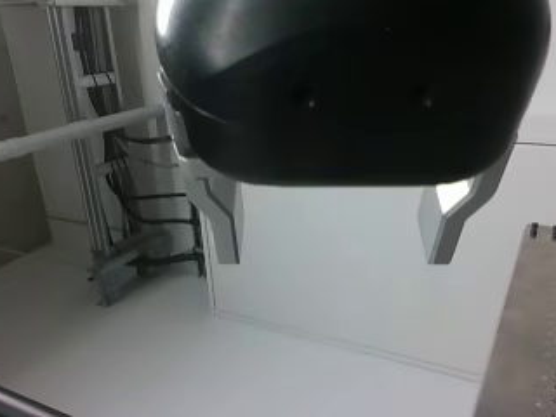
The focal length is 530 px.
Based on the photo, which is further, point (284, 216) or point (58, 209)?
point (58, 209)

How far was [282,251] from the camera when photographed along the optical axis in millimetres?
1639

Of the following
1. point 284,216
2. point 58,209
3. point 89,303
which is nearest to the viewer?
point 284,216

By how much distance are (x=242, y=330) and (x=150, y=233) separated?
571mm

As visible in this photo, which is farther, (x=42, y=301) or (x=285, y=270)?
(x=42, y=301)

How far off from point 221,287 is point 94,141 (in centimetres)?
69.0

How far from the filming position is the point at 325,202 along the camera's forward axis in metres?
1.509

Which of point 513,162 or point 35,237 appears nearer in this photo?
point 513,162

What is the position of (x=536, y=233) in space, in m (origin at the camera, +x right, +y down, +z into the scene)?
(0.386, 0.038, 0.781)

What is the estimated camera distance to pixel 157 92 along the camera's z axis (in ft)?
6.275

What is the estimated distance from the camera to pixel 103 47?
1.815 metres

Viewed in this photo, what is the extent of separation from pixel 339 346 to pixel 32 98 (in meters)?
1.549

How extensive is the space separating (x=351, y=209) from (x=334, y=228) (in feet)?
0.277

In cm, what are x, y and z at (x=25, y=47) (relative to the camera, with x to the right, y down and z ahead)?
(-96.6, -61.4, 208.0)

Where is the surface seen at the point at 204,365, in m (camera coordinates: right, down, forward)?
(-0.224, 0.477, 1.596)

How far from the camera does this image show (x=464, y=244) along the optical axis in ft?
4.468

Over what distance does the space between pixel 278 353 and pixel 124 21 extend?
1226 mm

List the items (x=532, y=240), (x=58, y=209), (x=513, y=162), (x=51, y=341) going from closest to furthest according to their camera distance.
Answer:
(x=532, y=240) < (x=513, y=162) < (x=51, y=341) < (x=58, y=209)

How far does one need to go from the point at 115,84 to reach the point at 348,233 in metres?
0.981

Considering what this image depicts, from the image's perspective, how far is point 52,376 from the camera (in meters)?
1.587

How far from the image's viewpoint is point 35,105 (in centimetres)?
216.1

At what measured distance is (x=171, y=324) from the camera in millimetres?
1817

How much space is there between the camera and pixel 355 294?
1568 millimetres
